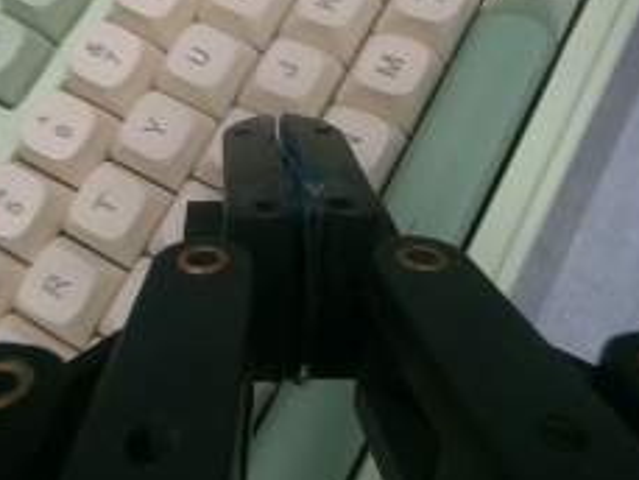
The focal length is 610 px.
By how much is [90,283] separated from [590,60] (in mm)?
112

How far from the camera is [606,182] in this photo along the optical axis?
0.14m

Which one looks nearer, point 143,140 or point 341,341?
point 341,341

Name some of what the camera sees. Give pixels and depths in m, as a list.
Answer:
- long green space bar [464, 104]: 0.122 m

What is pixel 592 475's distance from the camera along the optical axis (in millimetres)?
53

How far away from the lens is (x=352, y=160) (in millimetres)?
97

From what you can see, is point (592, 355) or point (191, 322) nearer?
point (191, 322)

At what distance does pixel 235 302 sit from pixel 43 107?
3.16 inches

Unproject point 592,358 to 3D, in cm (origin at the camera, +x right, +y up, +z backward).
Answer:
(5.5, -2.4, -13.3)

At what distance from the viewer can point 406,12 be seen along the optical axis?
0.419 ft

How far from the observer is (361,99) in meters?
0.12

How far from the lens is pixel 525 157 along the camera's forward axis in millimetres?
125

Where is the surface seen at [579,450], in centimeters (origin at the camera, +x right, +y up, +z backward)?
(2.2, -1.8, -5.6)

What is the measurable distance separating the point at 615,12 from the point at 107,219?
0.12 m

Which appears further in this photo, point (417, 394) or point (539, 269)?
point (539, 269)

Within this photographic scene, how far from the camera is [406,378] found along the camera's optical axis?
0.07m

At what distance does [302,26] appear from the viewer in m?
0.13
